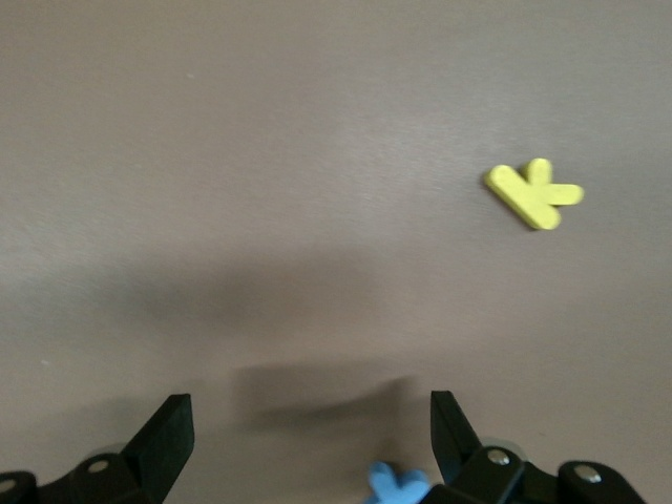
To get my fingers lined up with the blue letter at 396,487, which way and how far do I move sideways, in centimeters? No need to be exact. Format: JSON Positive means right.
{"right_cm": 3}
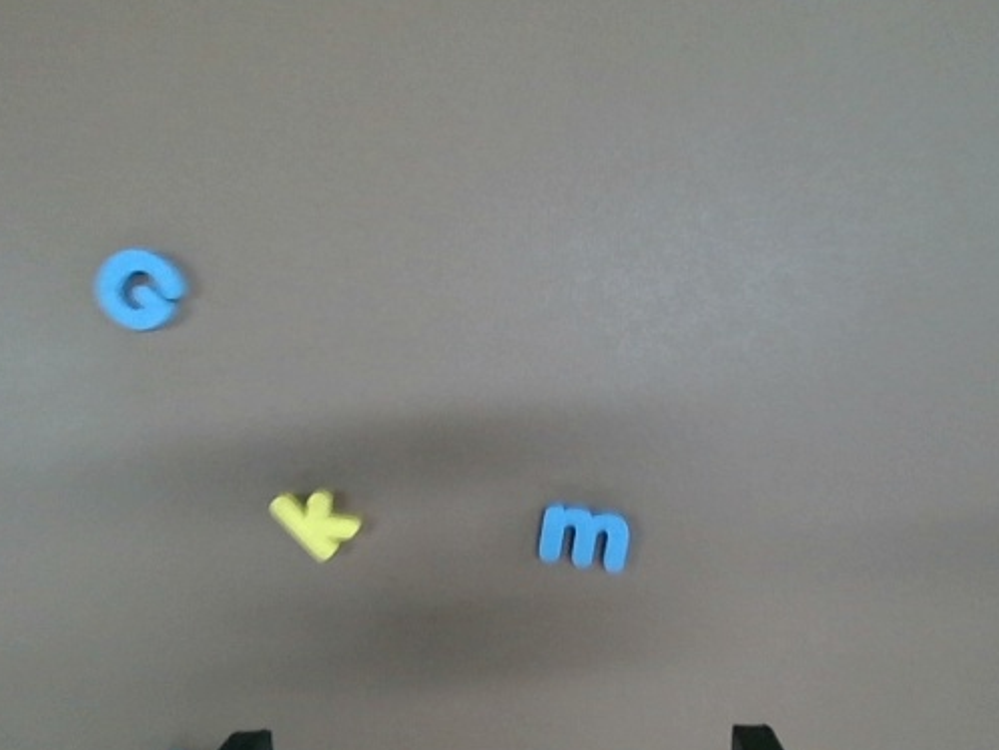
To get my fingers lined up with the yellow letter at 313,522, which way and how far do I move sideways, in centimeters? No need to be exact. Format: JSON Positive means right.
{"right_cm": -9}
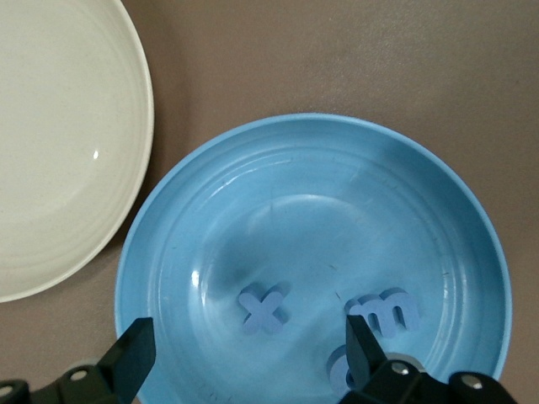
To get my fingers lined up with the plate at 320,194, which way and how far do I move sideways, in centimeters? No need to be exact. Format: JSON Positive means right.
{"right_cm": 4}
